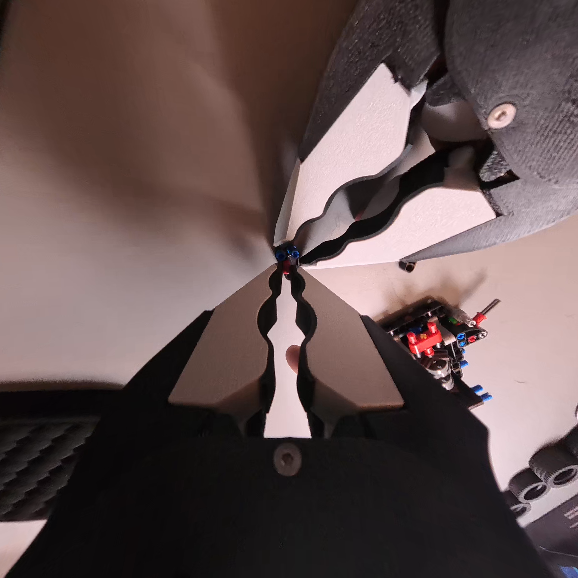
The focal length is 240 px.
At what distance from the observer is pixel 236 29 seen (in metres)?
0.120

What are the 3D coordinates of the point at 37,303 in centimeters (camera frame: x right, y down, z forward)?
(-16.3, 0.9, 15.7)

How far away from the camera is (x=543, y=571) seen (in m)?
0.040

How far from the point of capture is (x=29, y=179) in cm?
13.2

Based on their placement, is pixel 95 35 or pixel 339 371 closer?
pixel 339 371

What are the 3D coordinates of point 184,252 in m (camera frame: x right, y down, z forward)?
(-0.068, -0.023, 0.157)

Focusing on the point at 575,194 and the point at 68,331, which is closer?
the point at 575,194

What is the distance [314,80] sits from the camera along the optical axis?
131 mm

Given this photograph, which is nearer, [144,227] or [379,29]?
[379,29]

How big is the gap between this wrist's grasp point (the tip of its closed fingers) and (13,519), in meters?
0.308

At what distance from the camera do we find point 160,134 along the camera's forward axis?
0.132m

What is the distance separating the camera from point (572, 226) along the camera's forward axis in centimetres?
18.3

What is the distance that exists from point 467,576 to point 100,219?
0.195m

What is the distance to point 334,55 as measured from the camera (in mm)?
72

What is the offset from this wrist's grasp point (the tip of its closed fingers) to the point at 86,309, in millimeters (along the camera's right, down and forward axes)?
(-136, 28, 10)

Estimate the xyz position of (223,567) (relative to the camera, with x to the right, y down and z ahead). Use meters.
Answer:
(-0.010, 0.043, 0.037)

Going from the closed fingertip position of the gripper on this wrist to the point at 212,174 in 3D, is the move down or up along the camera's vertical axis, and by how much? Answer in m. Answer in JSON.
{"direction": "up", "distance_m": 0.053}

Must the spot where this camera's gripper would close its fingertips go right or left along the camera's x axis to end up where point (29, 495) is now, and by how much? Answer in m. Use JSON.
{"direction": "left", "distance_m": 0.206}

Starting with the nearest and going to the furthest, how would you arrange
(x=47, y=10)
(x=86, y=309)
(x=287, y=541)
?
(x=287, y=541)
(x=47, y=10)
(x=86, y=309)

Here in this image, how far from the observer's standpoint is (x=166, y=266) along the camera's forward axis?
159 millimetres

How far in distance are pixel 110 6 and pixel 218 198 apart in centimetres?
9.2

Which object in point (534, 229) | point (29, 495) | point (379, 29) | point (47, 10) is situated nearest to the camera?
point (379, 29)

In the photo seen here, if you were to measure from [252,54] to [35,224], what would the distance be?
0.502ft

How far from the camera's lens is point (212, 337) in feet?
0.274

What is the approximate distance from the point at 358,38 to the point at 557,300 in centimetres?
26.6

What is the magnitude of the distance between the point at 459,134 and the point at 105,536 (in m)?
0.145

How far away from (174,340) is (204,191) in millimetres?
99
